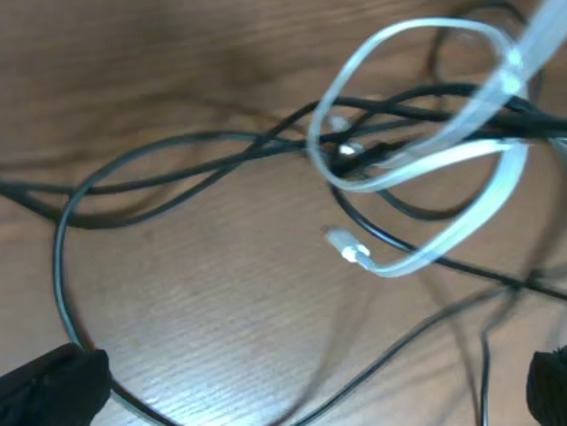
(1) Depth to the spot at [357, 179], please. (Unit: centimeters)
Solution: 30.8cm
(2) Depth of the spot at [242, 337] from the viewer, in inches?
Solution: 10.9in
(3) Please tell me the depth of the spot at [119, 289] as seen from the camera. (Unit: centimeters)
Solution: 26.4cm
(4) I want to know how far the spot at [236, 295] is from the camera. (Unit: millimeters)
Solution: 279mm
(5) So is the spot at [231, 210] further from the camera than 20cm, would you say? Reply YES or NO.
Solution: YES
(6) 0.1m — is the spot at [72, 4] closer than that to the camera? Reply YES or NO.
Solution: NO
